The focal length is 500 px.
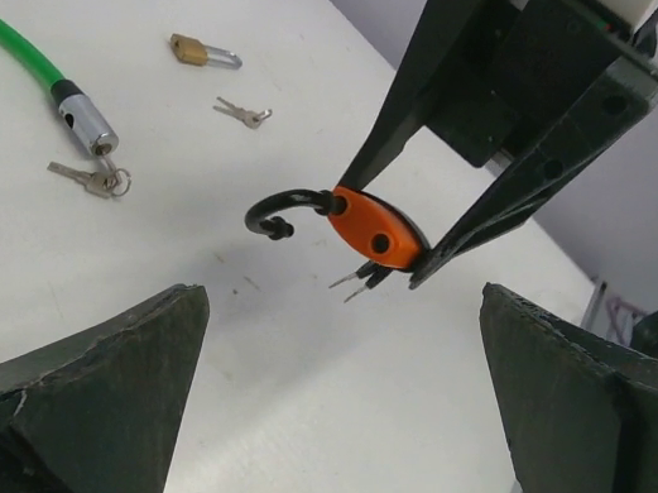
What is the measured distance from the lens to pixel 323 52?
0.644 metres

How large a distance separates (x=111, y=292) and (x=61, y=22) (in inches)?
10.00

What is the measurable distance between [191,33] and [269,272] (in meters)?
0.285

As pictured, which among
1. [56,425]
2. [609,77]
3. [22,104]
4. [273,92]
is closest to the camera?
[56,425]

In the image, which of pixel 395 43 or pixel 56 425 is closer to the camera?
pixel 56 425

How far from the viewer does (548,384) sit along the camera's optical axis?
0.098 metres

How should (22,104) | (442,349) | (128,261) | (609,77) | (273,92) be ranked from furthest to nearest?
(273,92) > (442,349) > (22,104) > (128,261) > (609,77)

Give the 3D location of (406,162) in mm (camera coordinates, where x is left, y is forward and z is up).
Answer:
(-91, 582, 99)

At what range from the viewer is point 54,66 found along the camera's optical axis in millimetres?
364

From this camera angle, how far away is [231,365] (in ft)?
0.982

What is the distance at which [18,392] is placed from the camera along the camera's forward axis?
0.231 feet

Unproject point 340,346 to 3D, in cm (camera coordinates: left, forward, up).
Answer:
(-0.8, 35.5, -7.2)

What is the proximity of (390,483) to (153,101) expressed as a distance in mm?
334

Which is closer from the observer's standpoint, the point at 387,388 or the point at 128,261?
the point at 128,261

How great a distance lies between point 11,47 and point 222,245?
0.202 metres

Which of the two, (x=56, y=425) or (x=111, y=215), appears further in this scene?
(x=111, y=215)

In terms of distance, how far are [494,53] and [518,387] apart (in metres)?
0.155

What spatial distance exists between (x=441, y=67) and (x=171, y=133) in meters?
0.250

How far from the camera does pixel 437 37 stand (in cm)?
20.1

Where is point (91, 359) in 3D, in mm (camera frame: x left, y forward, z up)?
(42, 89, -20)

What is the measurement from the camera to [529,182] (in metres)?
0.201

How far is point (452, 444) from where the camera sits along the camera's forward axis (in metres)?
0.359

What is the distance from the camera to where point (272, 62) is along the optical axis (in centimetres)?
55.0
